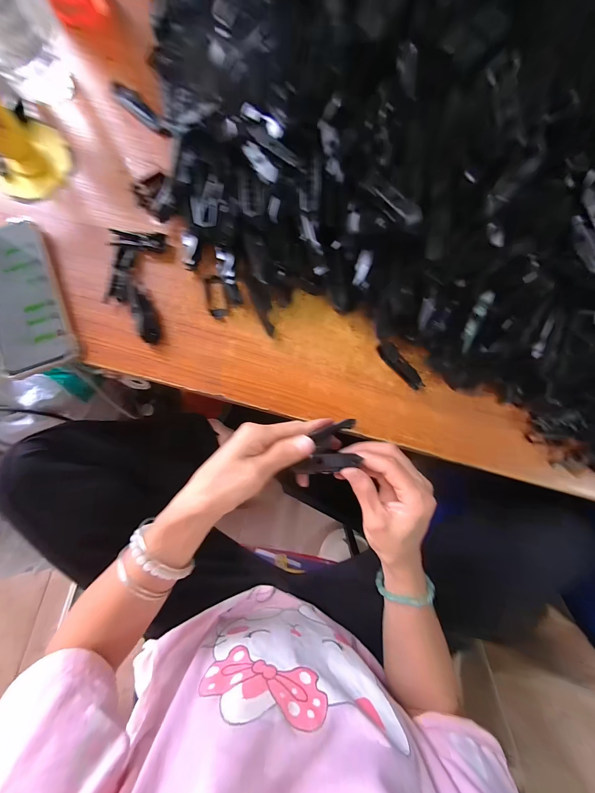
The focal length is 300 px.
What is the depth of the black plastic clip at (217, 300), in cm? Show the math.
Endpoints: (210, 275), (221, 320)
True size ≈ 5.2 cm
Size in pixels = √((221 − 210)² + (320 − 275)²) = 46 px
Distance from the camera = focal length × true size ÷ size in pixels = 300 × 5.2 ÷ 46 = 33.9 cm
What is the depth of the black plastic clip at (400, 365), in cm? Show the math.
Endpoints: (380, 342), (420, 389)
True size ≈ 6.9 cm
Size in pixels = √((420 − 380)² + (389 − 342)²) = 62 px
Distance from the camera = focal length × true size ÷ size in pixels = 300 × 6.9 ÷ 62 = 33.4 cm
